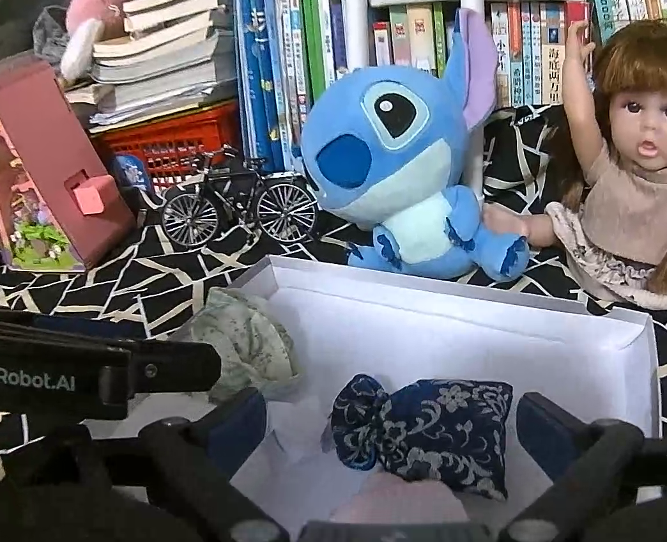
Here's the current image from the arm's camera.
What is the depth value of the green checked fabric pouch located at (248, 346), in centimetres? About 27.2 cm
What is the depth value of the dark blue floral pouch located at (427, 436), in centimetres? About 21.5 cm
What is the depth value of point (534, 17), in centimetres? About 36.9 cm
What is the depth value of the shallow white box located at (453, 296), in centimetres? About 32.9 cm
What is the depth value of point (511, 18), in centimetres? About 37.6 cm
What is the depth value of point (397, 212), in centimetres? About 37.4 cm
